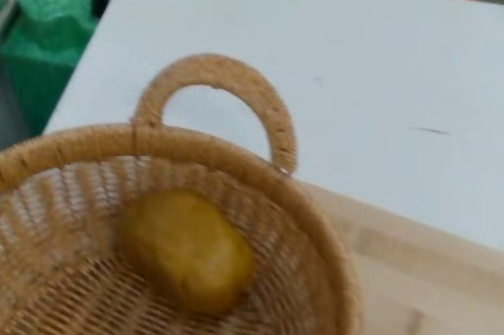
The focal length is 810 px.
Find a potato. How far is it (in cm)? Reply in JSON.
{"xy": [186, 250], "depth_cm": 48.1}
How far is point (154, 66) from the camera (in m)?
0.679
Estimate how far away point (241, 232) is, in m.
0.543
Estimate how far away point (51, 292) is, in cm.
51.9
